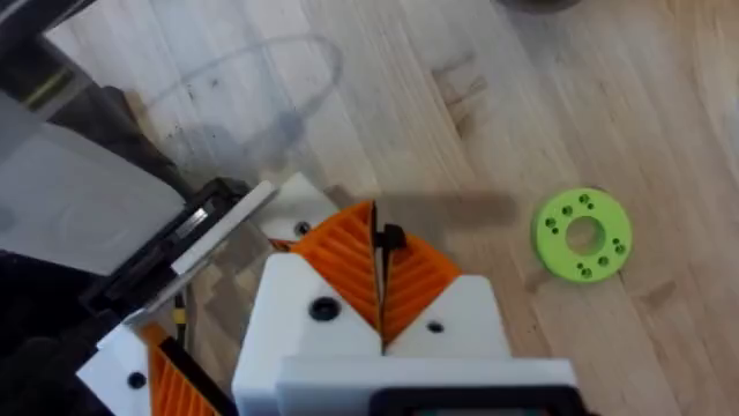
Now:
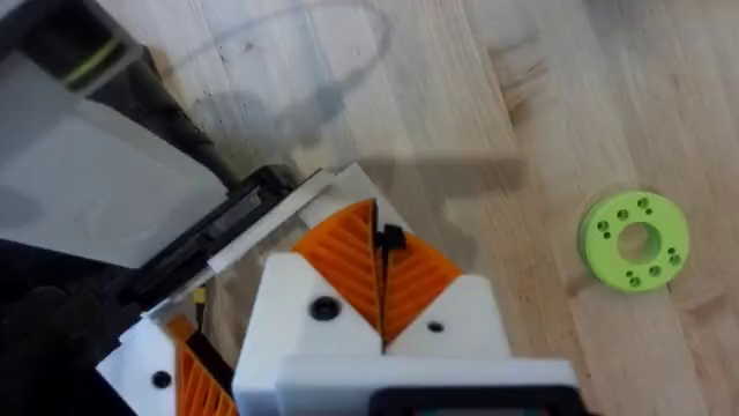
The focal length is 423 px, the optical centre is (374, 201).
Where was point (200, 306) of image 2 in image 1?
[181, 327]
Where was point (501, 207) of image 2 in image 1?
[457, 212]
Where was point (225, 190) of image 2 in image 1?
[182, 201]
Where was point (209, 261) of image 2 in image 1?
[172, 265]
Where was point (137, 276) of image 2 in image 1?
[109, 283]
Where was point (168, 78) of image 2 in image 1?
[141, 116]
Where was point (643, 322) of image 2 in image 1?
[601, 312]
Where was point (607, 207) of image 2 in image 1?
[553, 204]
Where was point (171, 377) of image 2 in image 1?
[145, 377]
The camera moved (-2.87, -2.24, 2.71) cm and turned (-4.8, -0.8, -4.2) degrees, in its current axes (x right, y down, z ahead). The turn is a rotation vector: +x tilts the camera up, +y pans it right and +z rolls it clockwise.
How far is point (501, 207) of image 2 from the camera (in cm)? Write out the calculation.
Match in image 1: (457, 212)
Lens distortion: small
Without the rotation = (457, 212) rotated by (4.8, 0.8, 4.2) degrees = (463, 183)
Disparity in x = 463 - 501 = -38 px
Pixels from centre = 463 - 374 = 89 px
Depth = (focal length × move right - pixels from centre × move ahead) / disparity = (423 × (-2.87) - 89 × 2.71) / (-38) = (-1214.01 - 241.19) / (-38) = -1455.2 / (-38) = 38.3 cm
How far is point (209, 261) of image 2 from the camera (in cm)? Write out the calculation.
Match in image 1: (172, 265)
Lens distortion: small
Without the rotation = (172, 265) rotated by (4.8, 0.8, 4.2) degrees = (178, 214)
Disparity in y = 214 - 261 = -47 px
Pixels from centre = 214 - 201 = 13 px
Depth = (focal length × move down - pixels from centre × move ahead) / disparity = (423 × (-2.24) - 13 × 2.71) / (-47) = (-947.52 - 35.23) / (-47) = -982.75 / (-47) = 20.9 cm
